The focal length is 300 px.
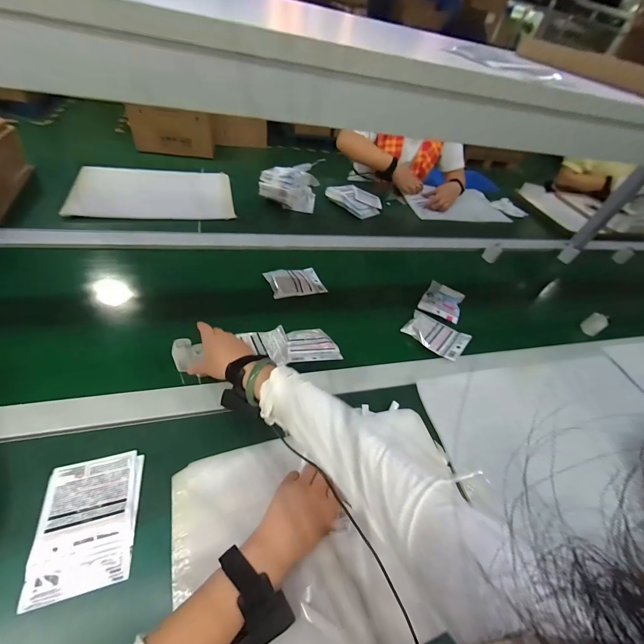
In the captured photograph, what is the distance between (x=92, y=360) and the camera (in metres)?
0.68

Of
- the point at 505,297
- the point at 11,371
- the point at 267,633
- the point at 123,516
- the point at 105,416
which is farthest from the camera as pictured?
the point at 505,297

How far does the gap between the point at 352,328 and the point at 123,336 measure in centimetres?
55.3

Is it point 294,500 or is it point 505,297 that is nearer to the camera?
point 294,500

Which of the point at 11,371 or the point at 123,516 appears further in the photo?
the point at 11,371

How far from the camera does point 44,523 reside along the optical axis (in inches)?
14.44

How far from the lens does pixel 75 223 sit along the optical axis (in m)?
0.75

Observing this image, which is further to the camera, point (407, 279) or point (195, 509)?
point (407, 279)

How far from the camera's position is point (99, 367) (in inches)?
26.88

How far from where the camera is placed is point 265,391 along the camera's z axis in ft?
1.29

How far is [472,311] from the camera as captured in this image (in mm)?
1502

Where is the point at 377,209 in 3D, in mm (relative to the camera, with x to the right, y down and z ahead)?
(186, -376, 1009)

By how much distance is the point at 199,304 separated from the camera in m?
0.81

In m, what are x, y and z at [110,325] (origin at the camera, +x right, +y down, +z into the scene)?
(-0.499, 0.009, 0.708)

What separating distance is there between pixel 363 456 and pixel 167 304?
0.68 m

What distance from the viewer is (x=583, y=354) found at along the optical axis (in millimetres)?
765

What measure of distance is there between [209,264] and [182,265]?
6.8cm

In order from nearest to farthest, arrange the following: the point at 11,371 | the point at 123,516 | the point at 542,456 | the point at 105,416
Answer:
the point at 123,516, the point at 105,416, the point at 11,371, the point at 542,456

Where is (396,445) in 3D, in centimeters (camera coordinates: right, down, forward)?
(12.3, 20.5, 50.0)

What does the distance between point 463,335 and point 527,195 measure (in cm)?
102.3

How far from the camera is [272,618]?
0.32 m

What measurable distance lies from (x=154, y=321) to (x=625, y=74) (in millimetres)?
1061

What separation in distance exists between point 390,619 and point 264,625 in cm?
14.1
